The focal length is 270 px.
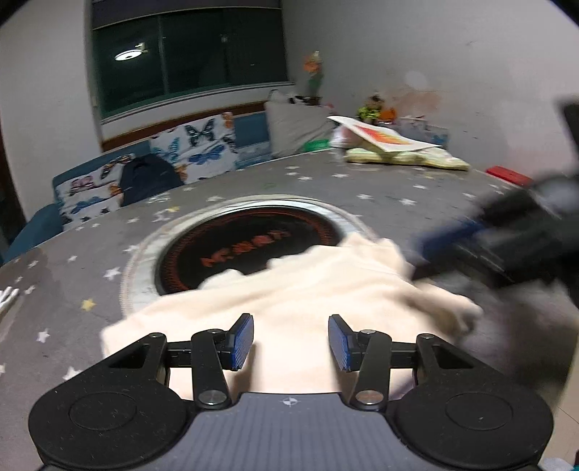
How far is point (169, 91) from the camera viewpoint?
6.787ft

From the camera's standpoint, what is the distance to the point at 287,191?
44.0 centimetres

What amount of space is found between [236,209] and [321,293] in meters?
0.25

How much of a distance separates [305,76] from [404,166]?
8.301 ft

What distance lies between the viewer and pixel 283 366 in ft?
0.50

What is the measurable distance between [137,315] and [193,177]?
1.62 m

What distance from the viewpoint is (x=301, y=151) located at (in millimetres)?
1898

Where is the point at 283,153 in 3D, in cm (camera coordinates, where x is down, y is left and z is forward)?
(-75.8, 7.4, 191.1)

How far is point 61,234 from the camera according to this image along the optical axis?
1.356ft

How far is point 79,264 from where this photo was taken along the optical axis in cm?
30.4

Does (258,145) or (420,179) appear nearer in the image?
(420,179)

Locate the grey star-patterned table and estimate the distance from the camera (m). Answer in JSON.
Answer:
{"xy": [91, 261], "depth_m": 0.309}

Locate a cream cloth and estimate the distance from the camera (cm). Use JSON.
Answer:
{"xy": [290, 290], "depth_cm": 21.1}

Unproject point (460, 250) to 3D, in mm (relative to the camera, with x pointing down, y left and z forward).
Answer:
(-3, -100, 139)

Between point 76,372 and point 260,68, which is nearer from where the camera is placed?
point 76,372

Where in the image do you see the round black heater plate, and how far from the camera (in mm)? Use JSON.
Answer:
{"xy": [246, 246], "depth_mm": 310}

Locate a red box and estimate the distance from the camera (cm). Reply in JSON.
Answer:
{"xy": [507, 176], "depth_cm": 107.9}

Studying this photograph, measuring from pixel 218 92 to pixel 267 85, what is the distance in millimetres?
568

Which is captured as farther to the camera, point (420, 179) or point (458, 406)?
point (420, 179)

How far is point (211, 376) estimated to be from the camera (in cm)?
7.1

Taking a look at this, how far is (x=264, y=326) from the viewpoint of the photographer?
0.593 feet
